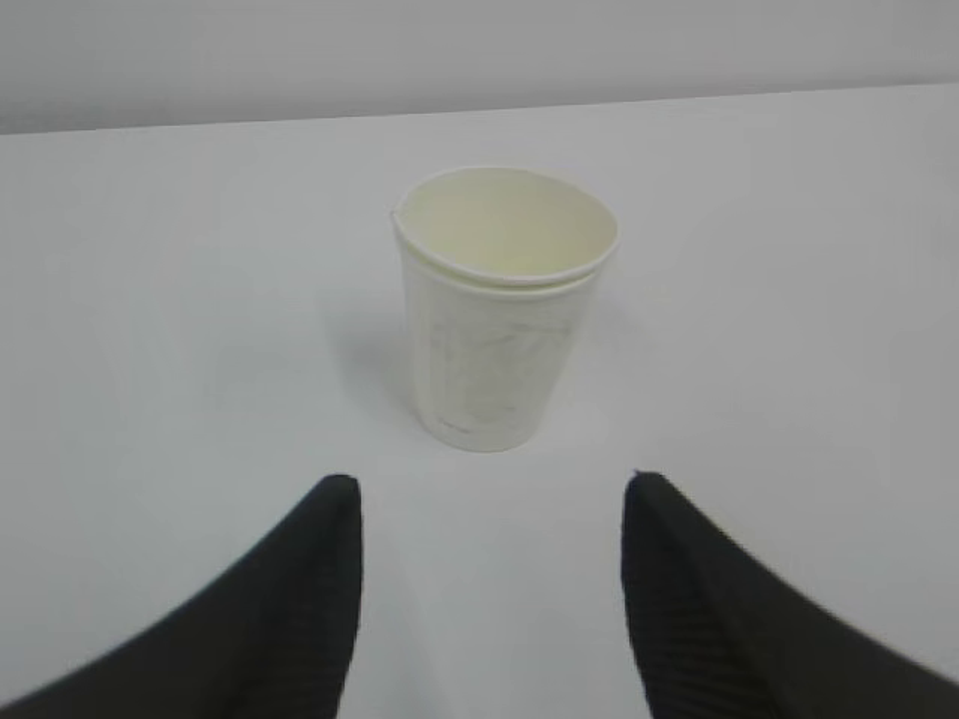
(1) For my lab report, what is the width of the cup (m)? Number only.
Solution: 0.06
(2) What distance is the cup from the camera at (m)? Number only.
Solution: 0.27
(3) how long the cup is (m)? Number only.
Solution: 0.10
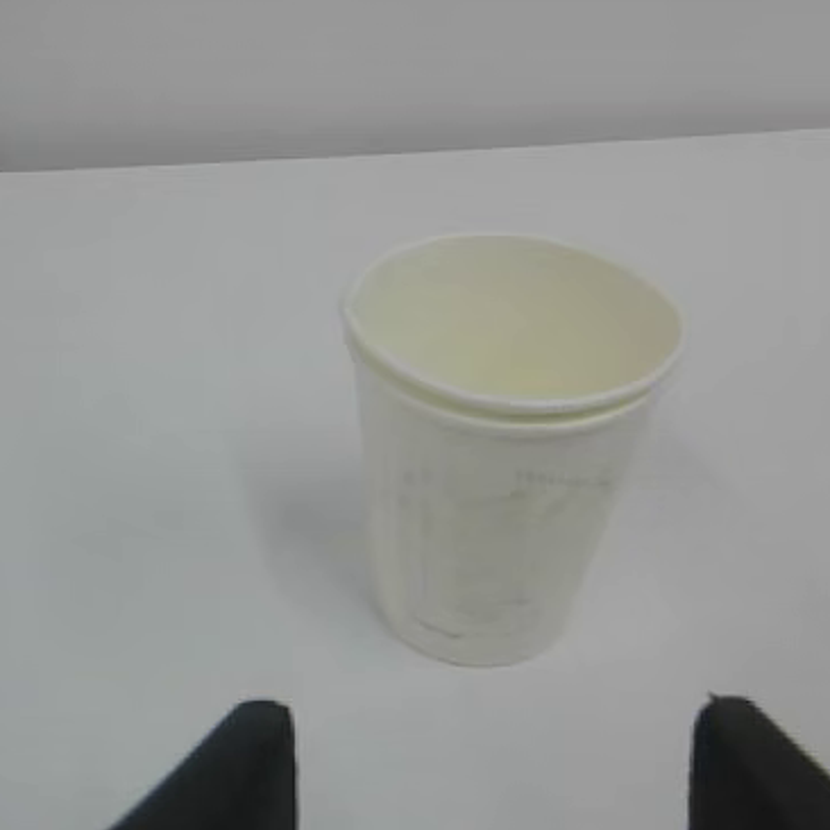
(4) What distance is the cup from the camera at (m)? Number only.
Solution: 0.27
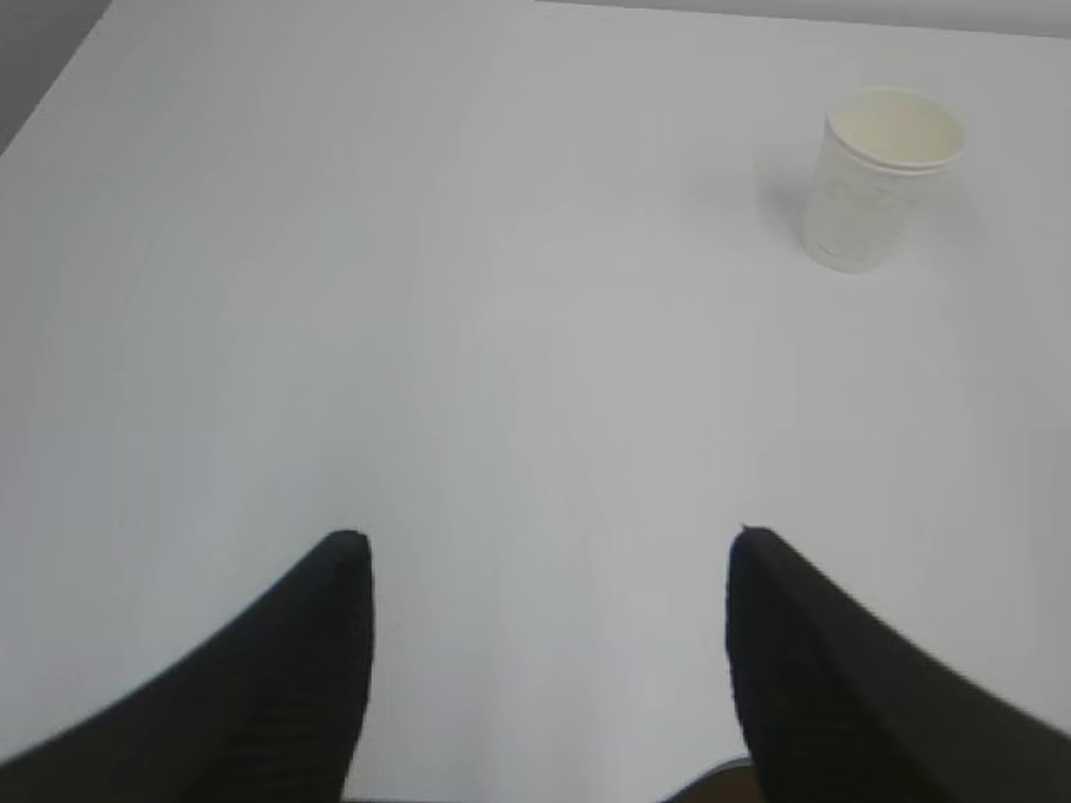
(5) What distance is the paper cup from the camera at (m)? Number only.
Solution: 0.47
